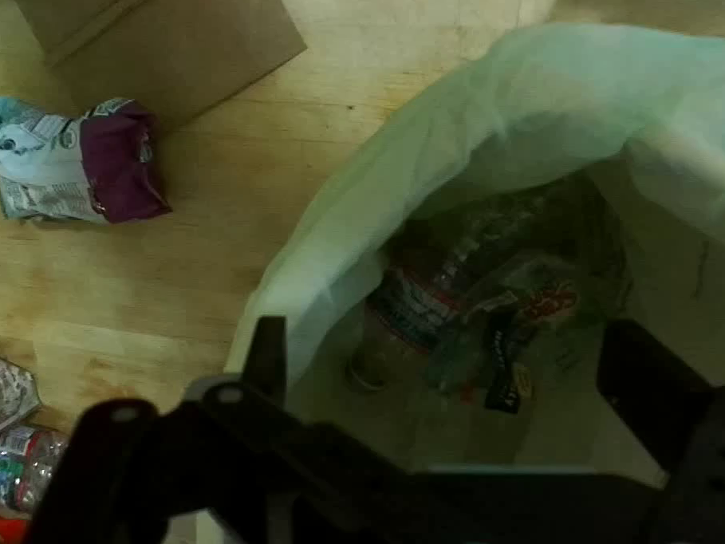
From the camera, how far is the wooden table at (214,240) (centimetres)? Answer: 41 cm, roughly.
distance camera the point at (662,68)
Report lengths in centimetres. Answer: 15 cm.
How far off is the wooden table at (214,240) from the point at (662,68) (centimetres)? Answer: It's about 32 cm.
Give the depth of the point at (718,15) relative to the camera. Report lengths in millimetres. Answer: Looks like 305 mm.
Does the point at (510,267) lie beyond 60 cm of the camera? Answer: no
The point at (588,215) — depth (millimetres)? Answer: 301 mm from the camera.
